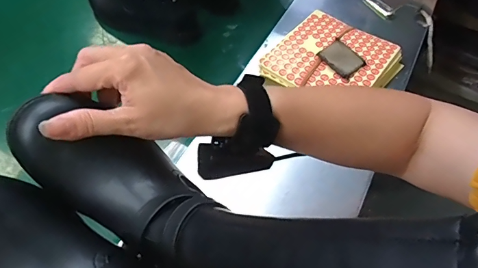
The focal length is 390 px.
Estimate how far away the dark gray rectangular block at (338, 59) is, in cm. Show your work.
Edges: (327, 46), (356, 72)
True size ~ 6.0 cm
Size in the image = sqrt((356 - 327)**2 + (72 - 46)**2) = 39 px
Distance = focal length * true size / size in the image = 390 * 6.0 / 39 = 60.0 cm
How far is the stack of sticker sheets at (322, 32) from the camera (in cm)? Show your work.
Edges: (259, 63), (403, 65)
True size ~ 23.0 cm
Size in the image = sqrt((403 - 259)**2 + (65 - 63)**2) = 144 px
Distance = focal length * true size / size in the image = 390 * 23.0 / 144 = 62.3 cm
